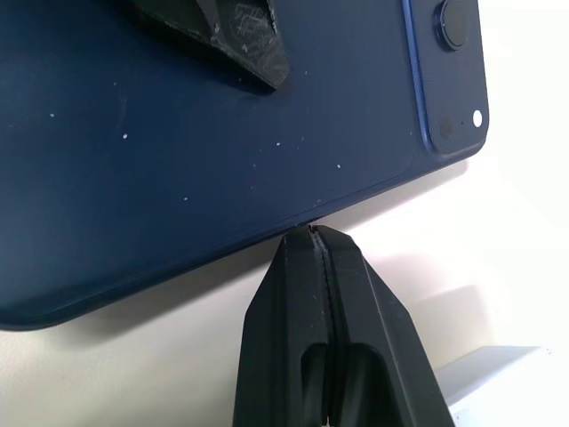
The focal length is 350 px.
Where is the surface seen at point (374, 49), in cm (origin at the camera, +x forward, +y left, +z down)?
(10.9, -3.0, -5.1)

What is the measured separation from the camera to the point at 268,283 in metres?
0.07

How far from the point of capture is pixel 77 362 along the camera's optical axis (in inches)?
3.36

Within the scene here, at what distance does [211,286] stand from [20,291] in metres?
0.04

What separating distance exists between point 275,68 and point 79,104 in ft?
0.14

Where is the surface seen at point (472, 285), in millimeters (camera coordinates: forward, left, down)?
(153, -85, 32)

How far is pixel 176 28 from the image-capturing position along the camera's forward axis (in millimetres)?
68

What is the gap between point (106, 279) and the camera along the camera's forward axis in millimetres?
70

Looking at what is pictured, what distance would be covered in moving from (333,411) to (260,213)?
0.147 feet

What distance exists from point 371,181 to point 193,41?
6.3 cm

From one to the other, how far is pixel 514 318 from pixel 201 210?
16.0 cm

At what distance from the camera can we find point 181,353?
0.308 feet

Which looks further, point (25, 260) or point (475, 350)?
point (475, 350)

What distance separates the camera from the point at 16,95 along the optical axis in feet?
0.21

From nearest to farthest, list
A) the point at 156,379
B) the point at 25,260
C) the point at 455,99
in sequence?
the point at 25,260 → the point at 156,379 → the point at 455,99

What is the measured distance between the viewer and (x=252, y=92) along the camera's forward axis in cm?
8.4

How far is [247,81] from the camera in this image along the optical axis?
0.271 ft

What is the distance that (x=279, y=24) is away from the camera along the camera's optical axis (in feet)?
0.29

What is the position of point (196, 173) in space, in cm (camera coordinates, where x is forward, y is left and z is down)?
(7.8, 1.9, -0.9)

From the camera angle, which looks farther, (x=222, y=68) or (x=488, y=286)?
(x=488, y=286)

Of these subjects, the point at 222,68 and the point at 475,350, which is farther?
the point at 475,350

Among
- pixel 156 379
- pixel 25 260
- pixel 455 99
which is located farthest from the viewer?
pixel 455 99

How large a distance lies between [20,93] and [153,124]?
0.02 metres
